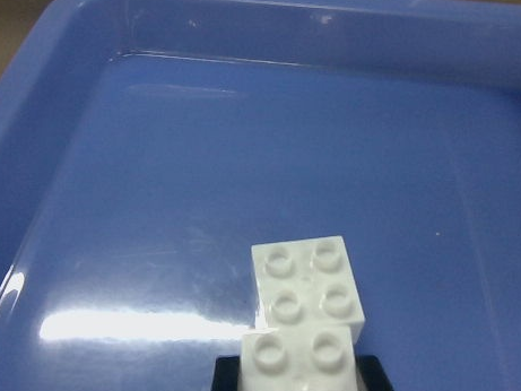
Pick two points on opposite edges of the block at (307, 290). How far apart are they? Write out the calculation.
Actual size ≈ 3.1 cm
Edge pixels: (259, 294), (355, 287)
Apparent size = √((355 - 259)² + (294 - 287)²) = 96 px
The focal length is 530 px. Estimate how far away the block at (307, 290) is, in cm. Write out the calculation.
Distance from the camera = focal length · actual size / apparent size = 530 · 3.1 / 96 = 17.1 cm
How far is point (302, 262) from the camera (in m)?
0.176
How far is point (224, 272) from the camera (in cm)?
19.6
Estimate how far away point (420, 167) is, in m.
0.226
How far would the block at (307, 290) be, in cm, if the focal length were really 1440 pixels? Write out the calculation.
Distance from the camera = focal length · actual size / apparent size = 1440 · 3.1 / 96 = 46.5 cm
